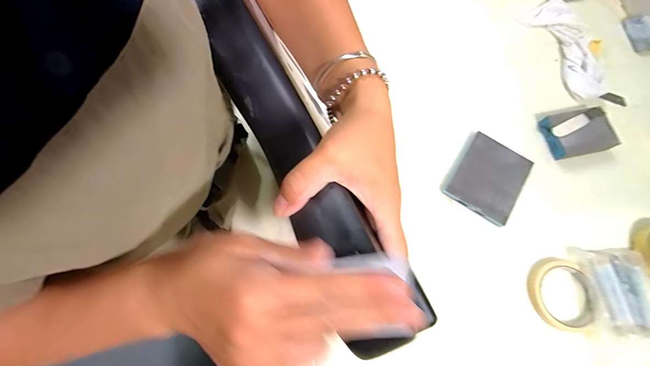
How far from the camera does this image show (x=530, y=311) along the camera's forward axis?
441mm

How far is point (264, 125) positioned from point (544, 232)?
0.443 metres

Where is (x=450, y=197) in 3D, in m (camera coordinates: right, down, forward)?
(0.188, 0.021, 0.481)

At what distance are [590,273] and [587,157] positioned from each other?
184mm

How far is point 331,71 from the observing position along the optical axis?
0.244m

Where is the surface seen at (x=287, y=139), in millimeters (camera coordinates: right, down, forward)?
(-27, -31, 229)

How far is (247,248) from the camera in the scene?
0.602 feet

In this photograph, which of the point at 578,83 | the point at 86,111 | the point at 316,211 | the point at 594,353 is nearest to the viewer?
the point at 86,111

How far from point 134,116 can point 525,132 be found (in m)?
0.569

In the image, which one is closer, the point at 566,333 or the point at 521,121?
the point at 566,333

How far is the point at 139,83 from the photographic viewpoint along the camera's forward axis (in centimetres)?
16.5

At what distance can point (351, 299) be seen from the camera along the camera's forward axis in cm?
16.8

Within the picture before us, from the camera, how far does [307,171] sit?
0.197 m

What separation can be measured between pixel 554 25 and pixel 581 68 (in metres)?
0.099

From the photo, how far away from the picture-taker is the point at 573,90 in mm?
540

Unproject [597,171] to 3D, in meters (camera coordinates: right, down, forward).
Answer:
(0.423, -0.018, 0.502)

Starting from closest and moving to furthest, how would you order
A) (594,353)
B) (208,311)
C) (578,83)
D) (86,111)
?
(86,111), (208,311), (594,353), (578,83)

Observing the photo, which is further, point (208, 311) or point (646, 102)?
point (646, 102)

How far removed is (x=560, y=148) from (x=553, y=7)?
0.957 ft

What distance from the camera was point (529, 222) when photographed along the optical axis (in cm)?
46.9

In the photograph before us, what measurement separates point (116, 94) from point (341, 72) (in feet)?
0.481

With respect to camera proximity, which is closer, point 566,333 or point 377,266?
point 377,266

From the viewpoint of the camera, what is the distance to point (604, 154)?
51.4 centimetres
